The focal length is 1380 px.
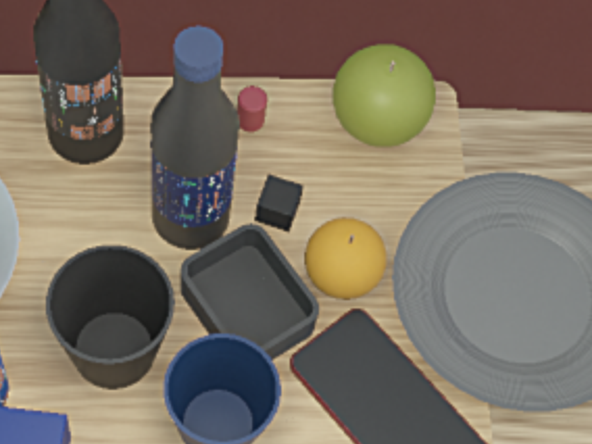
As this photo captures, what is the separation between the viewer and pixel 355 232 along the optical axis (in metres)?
0.99

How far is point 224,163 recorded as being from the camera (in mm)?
931

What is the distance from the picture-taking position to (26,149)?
1061mm

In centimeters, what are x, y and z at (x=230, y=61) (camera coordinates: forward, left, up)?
(185.2, 8.9, 21.7)

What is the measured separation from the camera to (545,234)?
1.06 metres

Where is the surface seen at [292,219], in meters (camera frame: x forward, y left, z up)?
(1.041, 0.002, 0.002)

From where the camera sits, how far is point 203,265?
1017mm

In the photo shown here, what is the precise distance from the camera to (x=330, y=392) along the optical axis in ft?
3.24

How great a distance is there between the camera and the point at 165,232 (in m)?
1.02

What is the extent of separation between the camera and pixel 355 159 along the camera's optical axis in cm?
108.2

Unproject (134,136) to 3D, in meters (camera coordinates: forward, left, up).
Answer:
(1.074, 0.127, 0.067)

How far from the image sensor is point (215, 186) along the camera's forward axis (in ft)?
3.13
